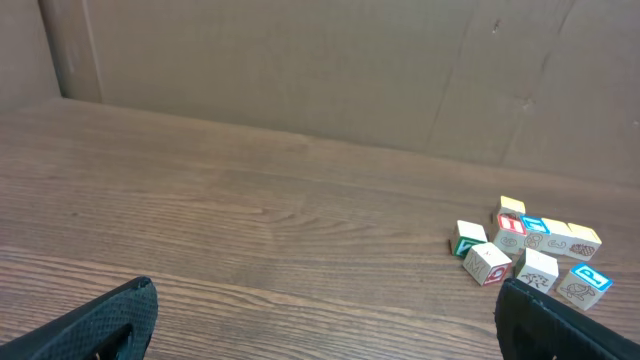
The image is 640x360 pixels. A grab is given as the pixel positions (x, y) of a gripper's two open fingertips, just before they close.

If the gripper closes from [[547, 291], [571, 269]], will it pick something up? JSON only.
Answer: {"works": false, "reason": "blocked"}

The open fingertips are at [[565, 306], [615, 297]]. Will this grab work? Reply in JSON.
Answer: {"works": true}

